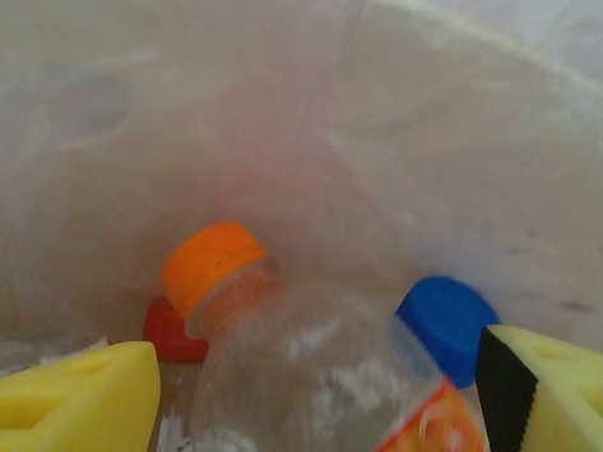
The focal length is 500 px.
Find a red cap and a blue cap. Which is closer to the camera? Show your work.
Red cap: at (170, 332), depth ≈ 19.5 cm
Blue cap: at (450, 319), depth ≈ 14.6 cm
Compare the depths: 14.6 < 19.5
Closer: blue cap
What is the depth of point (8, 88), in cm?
9.8
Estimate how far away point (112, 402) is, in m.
0.076
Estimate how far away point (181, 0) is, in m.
0.098
